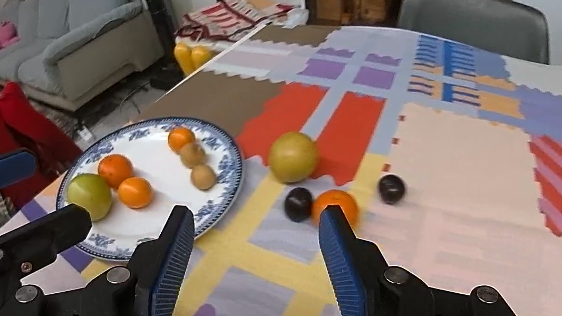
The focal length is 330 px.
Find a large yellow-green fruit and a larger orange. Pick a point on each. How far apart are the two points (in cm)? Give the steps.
Large yellow-green fruit: at (293, 154), depth: about 30.1 cm
Larger orange: at (135, 192), depth: about 29.8 cm
Offset across the image: about 15.7 cm
Depth offset = 30.1 - 29.8 = 0.3 cm
Distance = sqrt(offset across the image^2 + depth offset^2) = sqrt(15.7^2 + 0.3^2) = 15.7 cm
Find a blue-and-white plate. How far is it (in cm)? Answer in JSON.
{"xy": [115, 237], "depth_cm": 27.4}
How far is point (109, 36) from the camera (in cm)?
177.6
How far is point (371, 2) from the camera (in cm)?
124.6
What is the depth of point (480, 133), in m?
0.342
